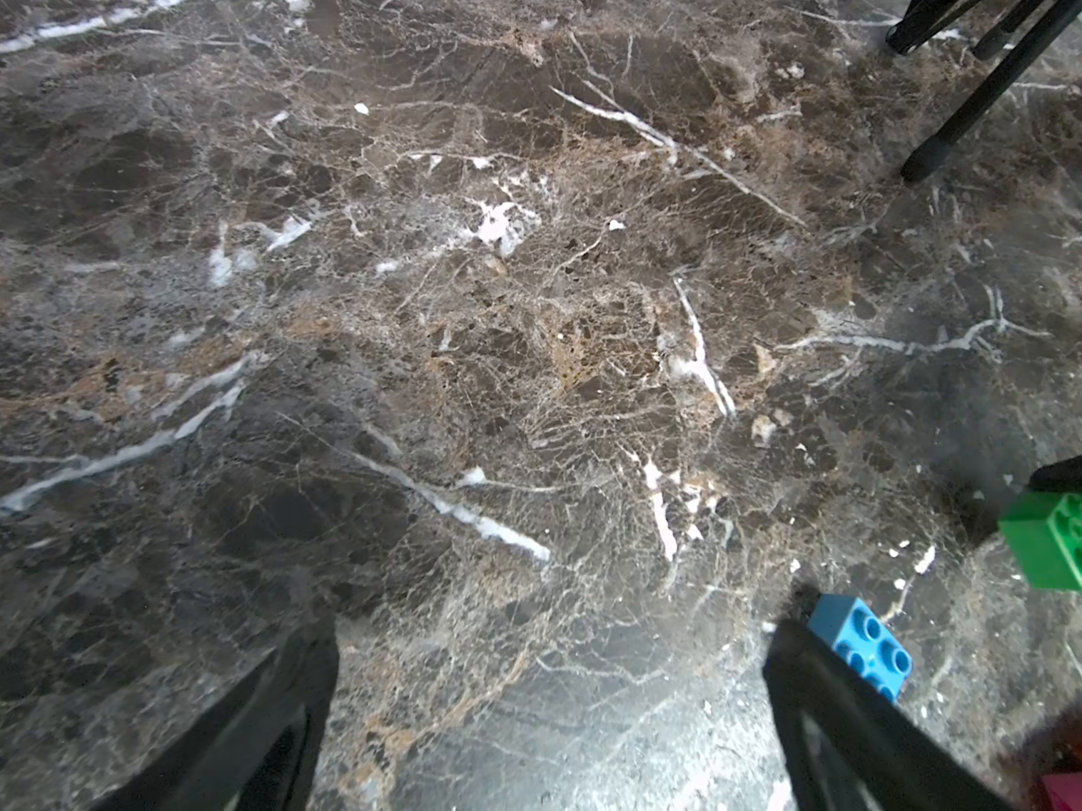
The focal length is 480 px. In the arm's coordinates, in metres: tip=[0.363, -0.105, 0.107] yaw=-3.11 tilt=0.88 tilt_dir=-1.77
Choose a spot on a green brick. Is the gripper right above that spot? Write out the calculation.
Green brick: pixel (1060, 530)
Going straight down, the gripper lands at: (477, 612)
Error right in the image ≈ 0.256 m
Error up in the image ≈ 0.027 m
Image right, in the arm's axes = (cos(yaw), sin(yaw)) = (cos(-3.11), sin(-3.11)) = (-1.000, -0.032)
Image up, in the arm's axes = (-sin(yaw), cos(yaw)) = (0.032, -1.000)
Move = error right × image right + error up × image up = 0.256 × (-1.000, -0.032) + 0.027 × (0.032, -1.000) = (-0.255, -0.035) m
Target = tip + move = (0.363, -0.105) + (-0.255, -0.035) = (0.108, -0.140) m
Length of the move = √((-0.255)² + (-0.035)²) = 0.257 m
Lined up (within 0.02 m)? 0.257 ≥ 0.02, so no
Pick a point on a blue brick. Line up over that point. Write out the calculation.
Blue brick: pixel (846, 625)
Going straight down, the gripper lands at: (477, 612)
Error right in the image ≈ 0.149 m
Error up in the image ≈ -0.007 m
Image right, in the arm's axes = (cos(yaw), sin(yaw)) = (cos(-3.11), sin(-3.11)) = (-1.000, -0.032)
Image up, in the arm's axes = (-sin(yaw), cos(yaw)) = (0.032, -1.000)
Move = error right × image right + error up × image up = 0.149 × (-1.000, -0.032) + (-0.007) × (0.032, -1.000) = (-0.149, 0.002) m
Target = tip + move = (0.363, -0.105) + (-0.149, 0.002) = (0.214, -0.103) m
Length of the move = √((-0.149)² + 0.002²) = 0.149 m
Already lined up (within 0.02 m)? 0.149 ≥ 0.02, so no
